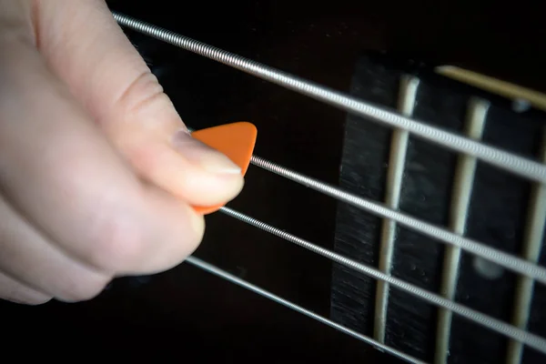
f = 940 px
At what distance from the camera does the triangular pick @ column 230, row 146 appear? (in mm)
238

